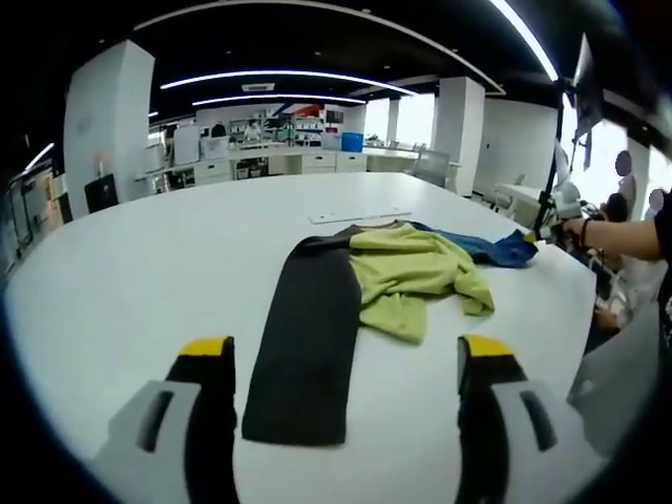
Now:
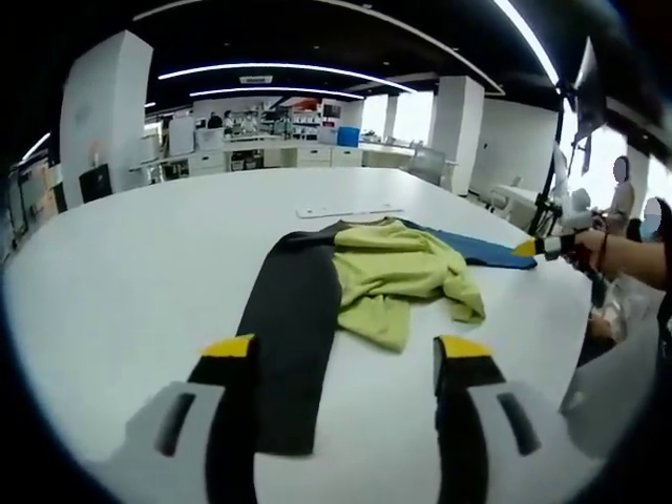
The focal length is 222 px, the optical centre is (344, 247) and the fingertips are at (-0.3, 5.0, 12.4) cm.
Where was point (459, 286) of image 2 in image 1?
[469, 282]
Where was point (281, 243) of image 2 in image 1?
[299, 247]
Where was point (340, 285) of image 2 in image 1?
[359, 285]
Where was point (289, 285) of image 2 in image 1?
[310, 287]
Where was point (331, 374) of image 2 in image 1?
[356, 368]
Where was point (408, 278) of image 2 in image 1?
[422, 277]
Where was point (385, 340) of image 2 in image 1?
[404, 334]
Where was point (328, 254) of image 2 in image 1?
[345, 257]
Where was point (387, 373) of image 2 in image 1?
[409, 365]
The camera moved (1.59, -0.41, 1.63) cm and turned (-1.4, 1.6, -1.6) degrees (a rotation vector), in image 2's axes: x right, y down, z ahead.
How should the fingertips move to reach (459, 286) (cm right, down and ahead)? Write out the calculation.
Match in image 1: (469, 282)
Lens distortion: too large to triangulate
Depth by eye ≈ 28.1 cm
Right of the camera ≈ 16.3 cm
Down from the camera ≈ 5.4 cm
From the fingertips = (right, down, depth) - fingertips = (16.3, 5.4, 28.1) - (-0.3, 5.0, 12.4) = (16.6, 0.4, 15.7) cm
Between the fingers? no
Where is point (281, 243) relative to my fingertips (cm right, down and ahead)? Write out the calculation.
Match in image 1: (299, 247)
Lens distortion: small
Without the rotation = (299, 247) rotated by (1.4, -1.6, 1.6) degrees = (293, 240)
Parallax in x = 293 - 281 = 12 px
Pixels from centre = 293 - 344 = -51 px
Depth = (focal length × move right - pixels from centre × move ahead) / parallax = (222 × 1.59 - (-51) × 1.63) / 12 = (352.98 - (-83.13)) / 12 = 436.11 / 12 = 36.3 cm
Right of the camera ≈ -10.5 cm
Down from the camera ≈ -0.8 cm
From the fingertips = (right, down, depth) - fingertips = (-10.5, -0.8, 36.3) - (-0.3, 5.0, 12.4) = (-10.2, -5.8, 23.9) cm
Between the fingers? no
